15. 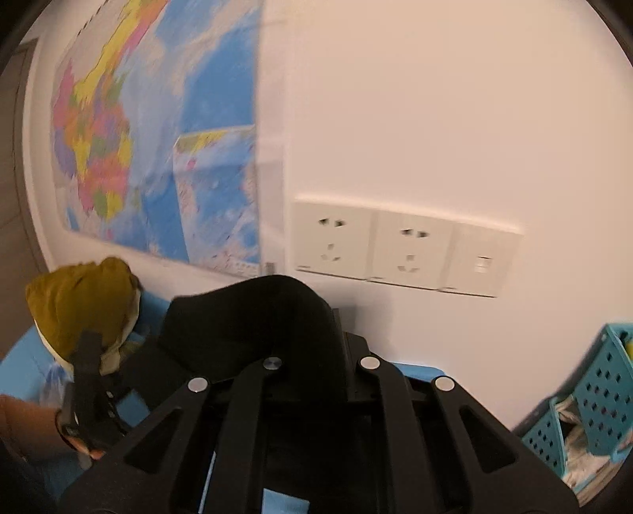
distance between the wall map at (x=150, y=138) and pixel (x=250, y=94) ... 19.0 cm
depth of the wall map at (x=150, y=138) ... 28.4 cm
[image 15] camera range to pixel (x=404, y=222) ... 24.9 cm
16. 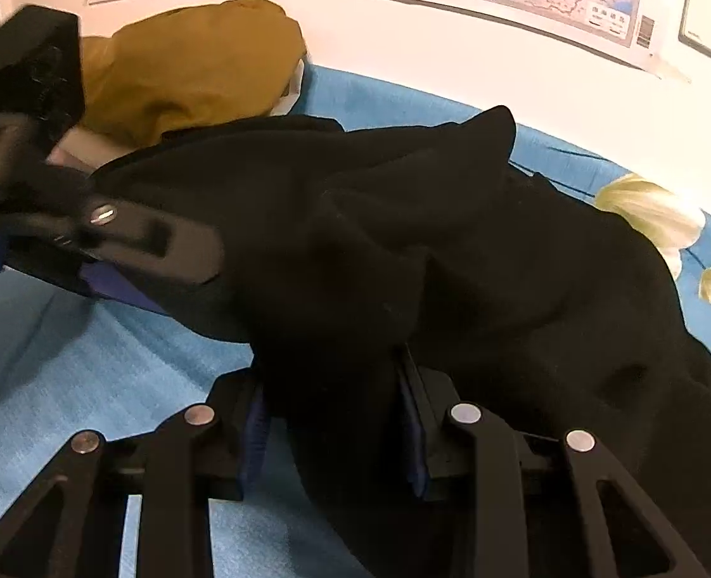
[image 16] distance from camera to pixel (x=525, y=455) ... 7.1 cm
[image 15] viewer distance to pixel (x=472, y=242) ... 23.5 cm
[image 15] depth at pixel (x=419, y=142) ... 21.8 cm
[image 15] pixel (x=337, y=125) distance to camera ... 23.4 cm
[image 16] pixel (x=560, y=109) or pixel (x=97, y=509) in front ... pixel (x=97, y=509)
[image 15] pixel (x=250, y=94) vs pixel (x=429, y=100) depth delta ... 4.4 cm
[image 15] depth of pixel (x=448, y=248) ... 24.6 cm
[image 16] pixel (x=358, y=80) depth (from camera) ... 35.4 cm
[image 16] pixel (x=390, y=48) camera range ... 31.8 cm
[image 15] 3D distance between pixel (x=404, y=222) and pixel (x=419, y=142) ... 8.9 cm
